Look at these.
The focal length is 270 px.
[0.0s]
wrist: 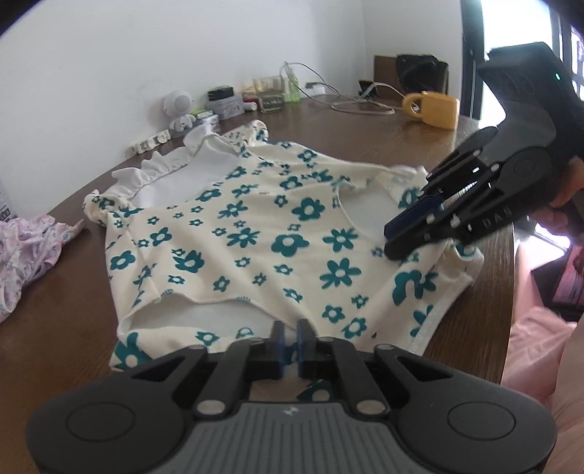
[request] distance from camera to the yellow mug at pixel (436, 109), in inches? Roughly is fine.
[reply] 19
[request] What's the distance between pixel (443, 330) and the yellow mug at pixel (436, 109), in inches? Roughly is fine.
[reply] 23
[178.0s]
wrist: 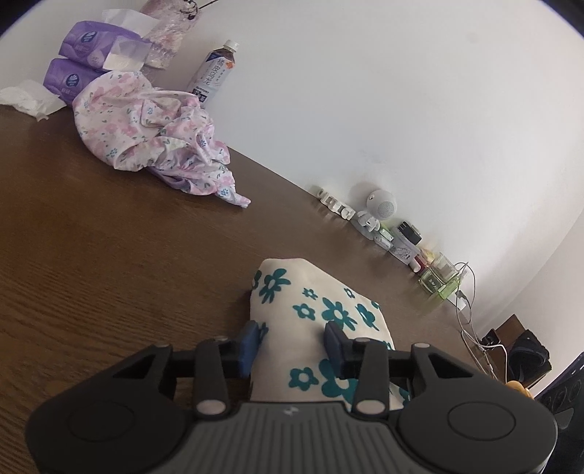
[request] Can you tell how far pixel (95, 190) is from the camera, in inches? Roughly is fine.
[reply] 8
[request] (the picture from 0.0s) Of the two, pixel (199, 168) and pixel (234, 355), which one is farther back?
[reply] pixel (199, 168)
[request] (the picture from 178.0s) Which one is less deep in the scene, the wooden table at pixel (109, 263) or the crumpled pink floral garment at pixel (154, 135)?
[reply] wooden table
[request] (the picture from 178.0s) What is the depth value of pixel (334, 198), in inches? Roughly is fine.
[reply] 27
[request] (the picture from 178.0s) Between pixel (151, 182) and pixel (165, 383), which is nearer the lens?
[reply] pixel (165, 383)
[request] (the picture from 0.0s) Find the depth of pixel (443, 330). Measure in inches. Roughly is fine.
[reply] 6
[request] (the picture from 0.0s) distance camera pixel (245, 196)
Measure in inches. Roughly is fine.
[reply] 12
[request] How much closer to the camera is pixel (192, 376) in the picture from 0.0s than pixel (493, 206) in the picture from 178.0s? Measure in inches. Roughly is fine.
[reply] 29
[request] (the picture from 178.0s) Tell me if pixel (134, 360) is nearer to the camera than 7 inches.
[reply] yes
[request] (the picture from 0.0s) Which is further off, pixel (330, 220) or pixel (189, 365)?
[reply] pixel (330, 220)
